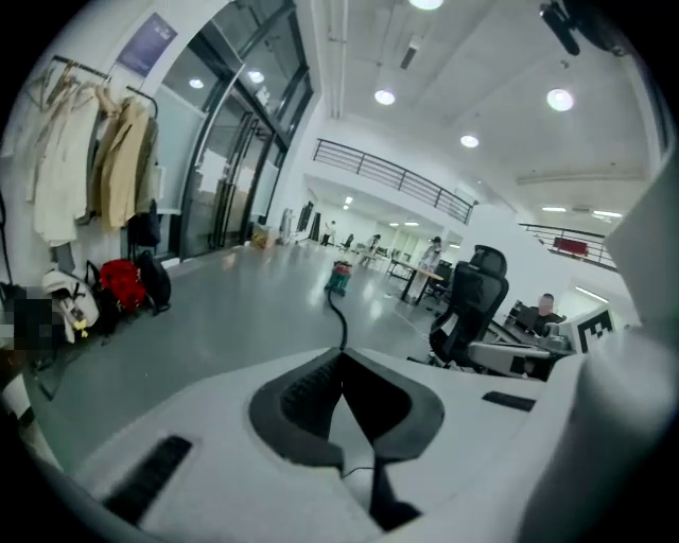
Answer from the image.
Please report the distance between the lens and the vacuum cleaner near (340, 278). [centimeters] 252.4
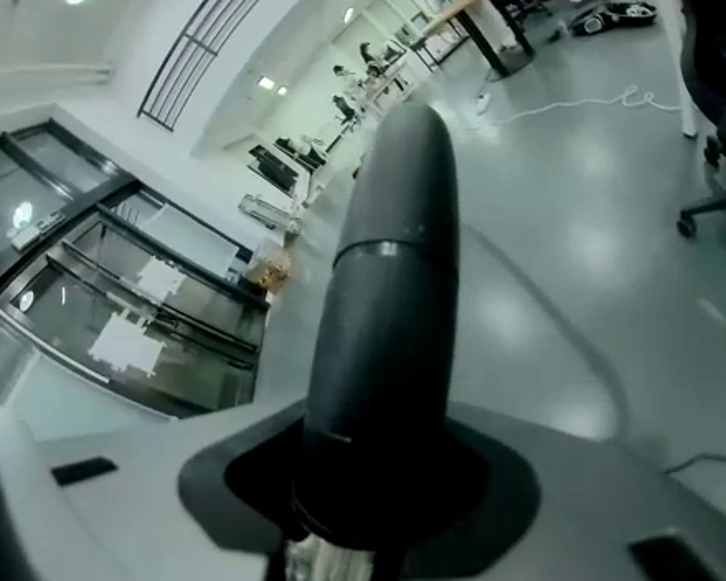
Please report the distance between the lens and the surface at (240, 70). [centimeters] 284.9
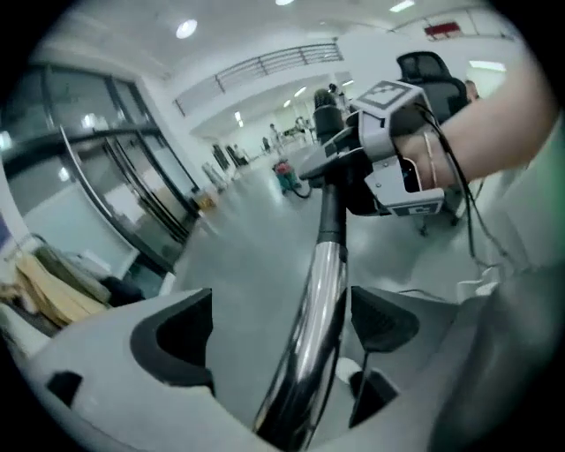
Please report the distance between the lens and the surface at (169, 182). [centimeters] 229.5
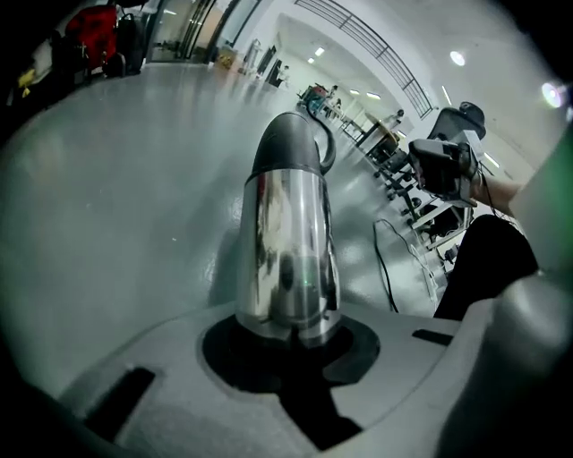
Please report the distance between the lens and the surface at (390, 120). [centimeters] 243.9
